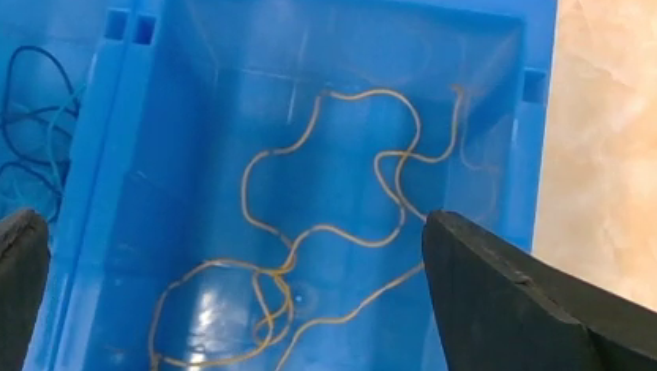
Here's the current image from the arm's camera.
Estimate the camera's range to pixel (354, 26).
27.4 cm.
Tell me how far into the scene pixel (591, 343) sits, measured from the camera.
8.5 cm.
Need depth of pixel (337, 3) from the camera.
25.6 cm.
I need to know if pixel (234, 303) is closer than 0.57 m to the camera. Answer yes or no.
Yes.
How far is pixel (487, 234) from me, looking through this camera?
12.9 cm.
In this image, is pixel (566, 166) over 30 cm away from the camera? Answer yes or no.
Yes.
